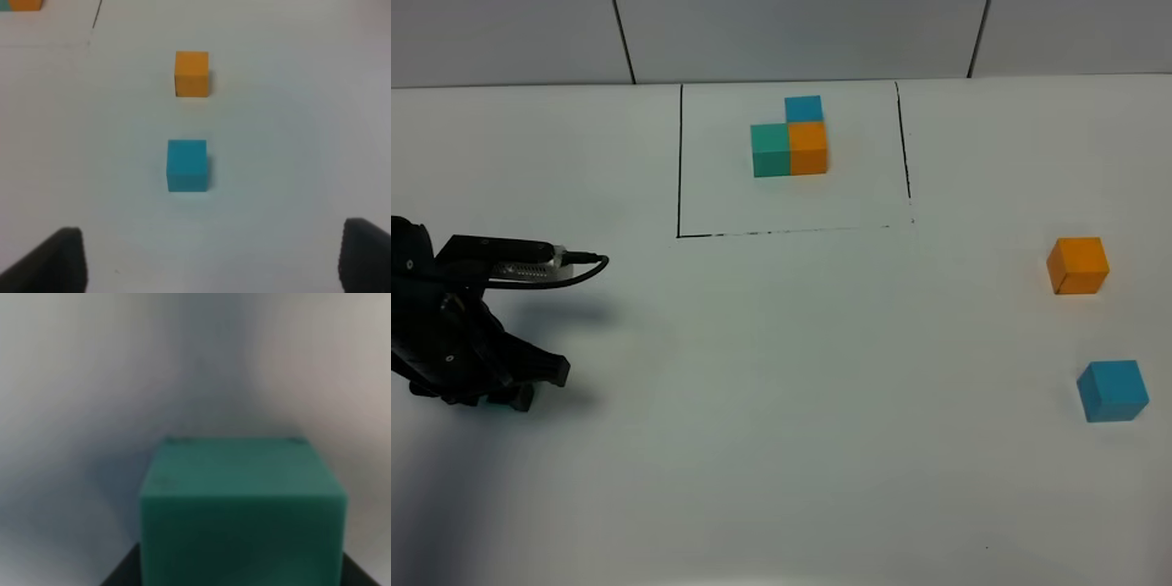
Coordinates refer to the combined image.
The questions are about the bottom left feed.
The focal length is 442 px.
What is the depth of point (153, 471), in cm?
9.6
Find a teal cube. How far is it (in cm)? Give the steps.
Position in the image: (243, 519)
Endpoints: (141, 530), (343, 530)
Size in the image = 343 - 141 = 202 px
True size ~ 4.1 cm
Depth = focal length * true size / size in the image = 442 * 4.1 / 202 = 9.0 cm
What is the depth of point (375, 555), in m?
0.128
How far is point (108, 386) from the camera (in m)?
0.111
